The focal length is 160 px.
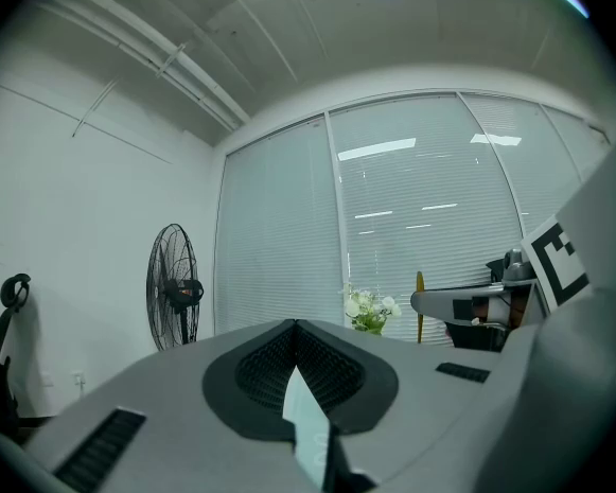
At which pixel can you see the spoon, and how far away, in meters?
(420,283), 0.160 meters

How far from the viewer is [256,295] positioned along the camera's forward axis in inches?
42.53

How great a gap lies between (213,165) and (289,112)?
0.995m

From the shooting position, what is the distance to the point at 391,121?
0.882 metres

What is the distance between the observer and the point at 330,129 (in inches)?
40.47

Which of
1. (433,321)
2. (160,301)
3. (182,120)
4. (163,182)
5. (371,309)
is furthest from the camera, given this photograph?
(182,120)

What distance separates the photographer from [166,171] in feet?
3.502

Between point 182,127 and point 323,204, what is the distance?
69.33 inches

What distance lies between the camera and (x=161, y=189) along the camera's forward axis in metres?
1.027

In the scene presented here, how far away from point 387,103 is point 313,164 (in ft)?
2.588

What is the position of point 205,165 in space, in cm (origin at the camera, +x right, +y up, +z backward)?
(-113.2, 89.1, -145.6)

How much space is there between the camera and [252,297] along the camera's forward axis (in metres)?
1.087

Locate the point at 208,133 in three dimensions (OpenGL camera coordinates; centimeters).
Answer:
(-121.0, 138.9, -149.4)

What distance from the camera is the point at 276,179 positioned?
115.9 cm

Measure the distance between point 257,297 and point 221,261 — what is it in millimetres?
481

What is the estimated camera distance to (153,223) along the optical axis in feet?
3.150

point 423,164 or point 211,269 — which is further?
point 211,269

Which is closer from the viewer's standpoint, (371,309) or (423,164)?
(371,309)
